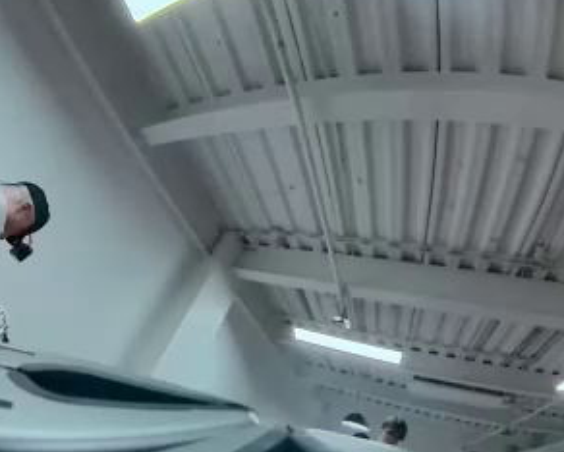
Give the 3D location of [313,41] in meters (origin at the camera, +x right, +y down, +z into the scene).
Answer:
(0.176, -1.072, 1.582)

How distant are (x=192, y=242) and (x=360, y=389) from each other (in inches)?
175.82

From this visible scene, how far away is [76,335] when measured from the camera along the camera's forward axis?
1845 millimetres

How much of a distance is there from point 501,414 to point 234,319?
5.097m

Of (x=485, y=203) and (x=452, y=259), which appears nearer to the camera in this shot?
(x=485, y=203)

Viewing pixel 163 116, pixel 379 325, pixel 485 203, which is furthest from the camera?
pixel 379 325

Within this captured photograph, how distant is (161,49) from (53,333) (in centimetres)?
218.3

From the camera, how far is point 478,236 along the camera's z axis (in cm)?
201.1

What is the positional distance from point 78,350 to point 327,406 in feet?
17.184

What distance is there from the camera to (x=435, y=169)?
1.817m

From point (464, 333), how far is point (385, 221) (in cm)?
190.3

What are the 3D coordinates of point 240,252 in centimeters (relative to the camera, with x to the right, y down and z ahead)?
(-46.7, 28.6, 322.6)

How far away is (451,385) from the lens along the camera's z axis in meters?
3.377

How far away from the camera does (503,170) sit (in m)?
1.603

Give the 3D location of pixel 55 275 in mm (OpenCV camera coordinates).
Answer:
(-1617, 293, 1747)

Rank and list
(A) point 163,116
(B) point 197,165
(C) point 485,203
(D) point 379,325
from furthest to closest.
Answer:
(D) point 379,325
(B) point 197,165
(A) point 163,116
(C) point 485,203

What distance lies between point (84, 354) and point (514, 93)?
10.288 feet

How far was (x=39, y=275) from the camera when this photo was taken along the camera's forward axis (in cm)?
165.1

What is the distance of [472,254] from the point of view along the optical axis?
2119 mm

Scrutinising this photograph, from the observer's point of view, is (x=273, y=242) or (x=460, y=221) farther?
(x=273, y=242)

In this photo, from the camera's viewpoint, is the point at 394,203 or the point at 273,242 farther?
the point at 273,242

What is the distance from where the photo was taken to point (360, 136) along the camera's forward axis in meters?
1.886

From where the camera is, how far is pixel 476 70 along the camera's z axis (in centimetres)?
132.5
